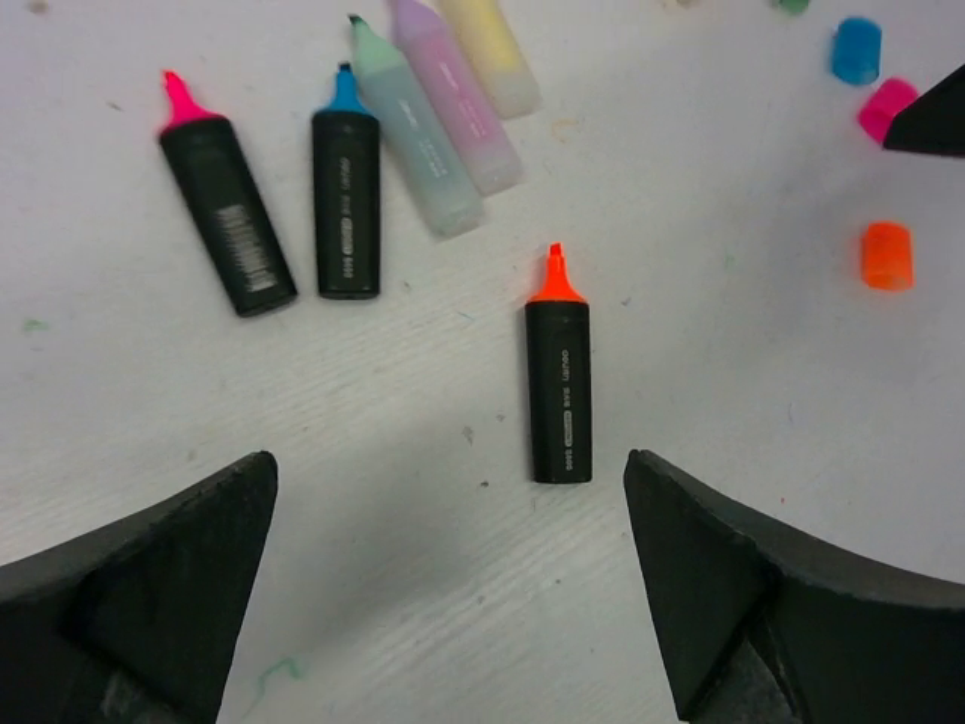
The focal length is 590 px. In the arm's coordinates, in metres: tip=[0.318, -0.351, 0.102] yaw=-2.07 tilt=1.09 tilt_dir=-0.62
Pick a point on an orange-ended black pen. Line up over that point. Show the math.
Orange-ended black pen: at (558, 312)
Spot straight below the gripper: (418, 478)
Offset right in the image ≈ 0.052 m
Offset up in the image ≈ 0.065 m
Image right, in the arm's axes = (cos(yaw), sin(yaw)) = (cos(-2.07), sin(-2.07)) = (-0.479, -0.878)
Image up, in the arm's axes = (-sin(yaw), cos(yaw)) = (0.878, -0.479)
Move = offset right · image right + offset up · image up = 0.052 · (-0.479, -0.878) + 0.065 · (0.878, -0.479) = (0.032, -0.077) m
Goal = tip + move = (0.318, -0.351) + (0.032, -0.077) = (0.350, -0.428) m
Distance to move = √(0.032² + (-0.077)²) = 0.083 m
Lined up to begin with (within 0.02 m)? 0.083 ≥ 0.02, so no
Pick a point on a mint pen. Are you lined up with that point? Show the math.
Mint pen: at (447, 196)
Spot straight below the gripper: (418, 478)
Offset right in the image ≈ 0.006 m
Offset up in the image ≈ 0.112 m
Image right, in the arm's axes = (cos(yaw), sin(yaw)) = (cos(-2.07), sin(-2.07)) = (-0.479, -0.878)
Image up, in the arm's axes = (-sin(yaw), cos(yaw)) = (0.878, -0.479)
Move = offset right · image right + offset up · image up = 0.006 · (-0.479, -0.878) + 0.112 · (0.878, -0.479) = (0.095, -0.059) m
Goal = tip + move = (0.318, -0.351) + (0.095, -0.059) = (0.413, -0.410) m
Distance to move = √(0.095² + (-0.059)²) = 0.112 m
Lined up (within 0.02 m)? 0.112 ≥ 0.02, so no
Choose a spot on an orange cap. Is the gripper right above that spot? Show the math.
Orange cap: at (885, 242)
Spot straight below the gripper: (418, 478)
Offset right in the image ≈ 0.234 m
Offset up in the image ≈ 0.120 m
Image right, in the arm's axes = (cos(yaw), sin(yaw)) = (cos(-2.07), sin(-2.07)) = (-0.479, -0.878)
Image up, in the arm's axes = (-sin(yaw), cos(yaw)) = (0.878, -0.479)
Move = offset right · image right + offset up · image up = 0.234 · (-0.479, -0.878) + 0.120 · (0.878, -0.479) = (-0.007, -0.263) m
Goal = tip + move = (0.318, -0.351) + (-0.007, -0.263) = (0.311, -0.614) m
Distance to move = √((-0.007)² + (-0.263)²) = 0.263 m
Lined up (within 0.02 m)? 0.263 ≥ 0.02, so no
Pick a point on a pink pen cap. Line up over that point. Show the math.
Pink pen cap: at (896, 94)
Spot straight below the gripper: (418, 478)
Offset right in the image ≈ 0.258 m
Offset up in the image ≈ 0.210 m
Image right, in the arm's axes = (cos(yaw), sin(yaw)) = (cos(-2.07), sin(-2.07)) = (-0.479, -0.878)
Image up, in the arm's axes = (-sin(yaw), cos(yaw)) = (0.878, -0.479)
Move = offset right · image right + offset up · image up = 0.258 · (-0.479, -0.878) + 0.210 · (0.878, -0.479) = (0.061, -0.327) m
Goal = tip + move = (0.318, -0.351) + (0.061, -0.327) = (0.379, -0.678) m
Distance to move = √(0.061² + (-0.327)²) = 0.333 m
Lined up to begin with (within 0.02 m)? 0.333 ≥ 0.02, so no
